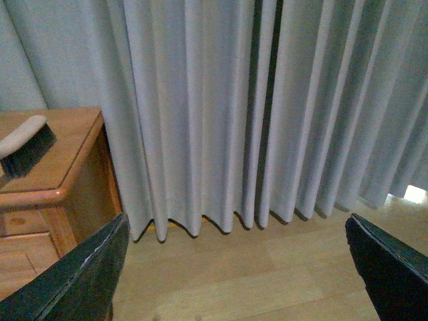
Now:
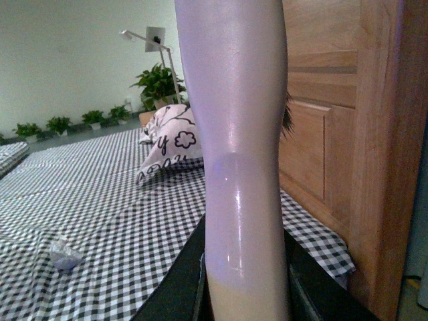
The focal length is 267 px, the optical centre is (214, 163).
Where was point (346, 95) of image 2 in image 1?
out of view
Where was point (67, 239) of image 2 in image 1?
out of view
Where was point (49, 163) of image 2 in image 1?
out of view
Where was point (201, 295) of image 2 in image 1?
on the gripper
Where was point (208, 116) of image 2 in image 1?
moved
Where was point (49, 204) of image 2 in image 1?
out of view
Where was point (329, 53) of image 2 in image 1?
out of view
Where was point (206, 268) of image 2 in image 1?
moved
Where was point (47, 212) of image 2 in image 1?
out of view
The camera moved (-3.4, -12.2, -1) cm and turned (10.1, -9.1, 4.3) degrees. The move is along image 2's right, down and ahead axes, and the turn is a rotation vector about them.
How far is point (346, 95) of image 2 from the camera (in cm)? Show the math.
Same point in image 1: out of view, so can't triangulate
Estimated depth: about 44.8 cm
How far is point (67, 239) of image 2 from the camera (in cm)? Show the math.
Same point in image 1: out of view, so can't triangulate
Estimated depth: about 68.2 cm
